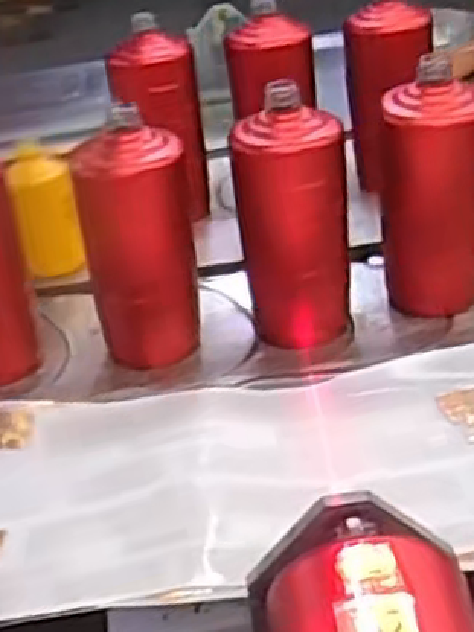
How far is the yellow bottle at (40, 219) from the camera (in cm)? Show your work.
Edges: (28, 142), (63, 277)
Actual size ≈ 12.5 cm
Size in pixels = √((63 − 28)² + (277 − 142)²) = 139 px
Focal length ≈ 1040 px
Depth = focal length × actual size ÷ size in pixels = 1040 × 12.5 ÷ 139 = 93.5 cm
